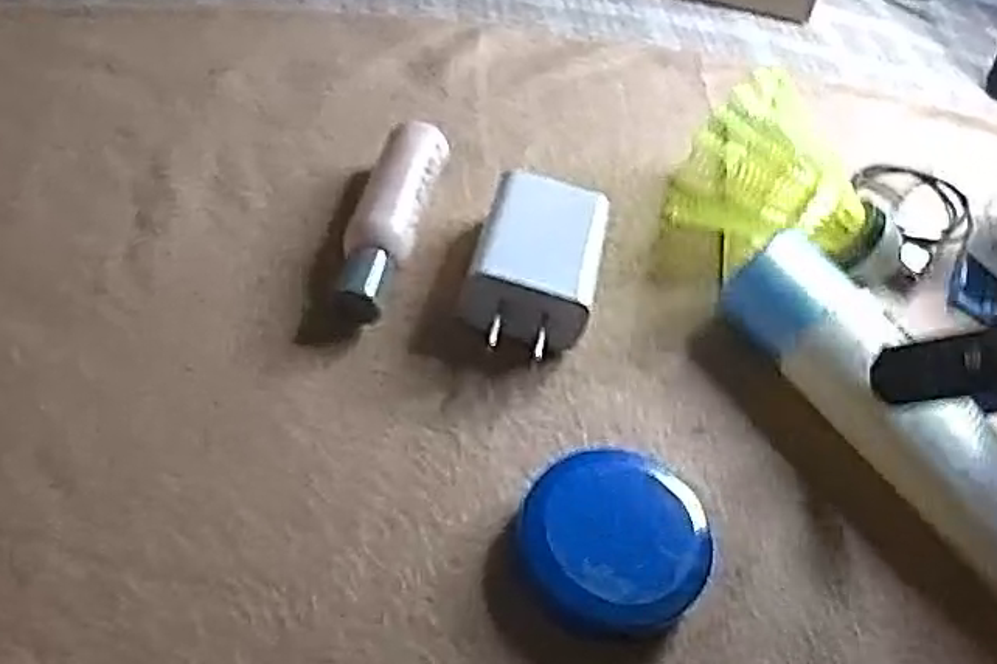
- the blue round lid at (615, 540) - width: 5 cm
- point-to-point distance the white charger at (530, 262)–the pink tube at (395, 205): 4 cm
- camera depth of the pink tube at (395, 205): 27 cm
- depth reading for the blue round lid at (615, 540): 23 cm
